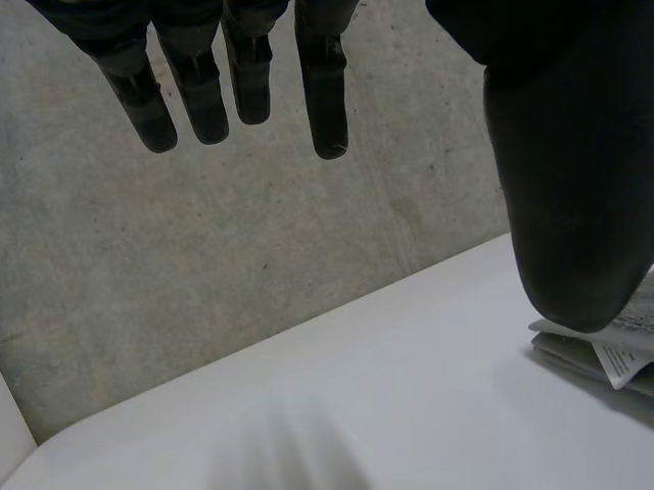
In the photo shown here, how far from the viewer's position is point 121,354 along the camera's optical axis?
546mm

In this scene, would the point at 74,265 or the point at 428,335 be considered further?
the point at 74,265

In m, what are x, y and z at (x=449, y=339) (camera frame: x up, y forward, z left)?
(-0.081, 0.358, -0.108)

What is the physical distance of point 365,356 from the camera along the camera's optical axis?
392 mm

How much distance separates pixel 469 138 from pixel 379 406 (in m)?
0.521

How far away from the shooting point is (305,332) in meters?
0.549

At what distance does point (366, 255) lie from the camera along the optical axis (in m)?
0.631

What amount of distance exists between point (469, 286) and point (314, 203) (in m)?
0.256

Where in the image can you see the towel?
[613, 346]

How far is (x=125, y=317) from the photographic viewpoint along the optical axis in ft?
1.791

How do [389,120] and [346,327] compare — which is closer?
[346,327]

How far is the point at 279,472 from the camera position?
265 millimetres

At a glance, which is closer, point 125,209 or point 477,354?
point 477,354

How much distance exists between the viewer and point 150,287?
21.76 inches

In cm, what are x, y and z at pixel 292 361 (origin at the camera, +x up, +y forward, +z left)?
(-12.8, 45.3, 4.0)

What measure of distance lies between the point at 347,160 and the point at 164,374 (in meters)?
0.410

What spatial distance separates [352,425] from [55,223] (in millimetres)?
470

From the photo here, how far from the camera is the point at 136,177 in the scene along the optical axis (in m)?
0.543
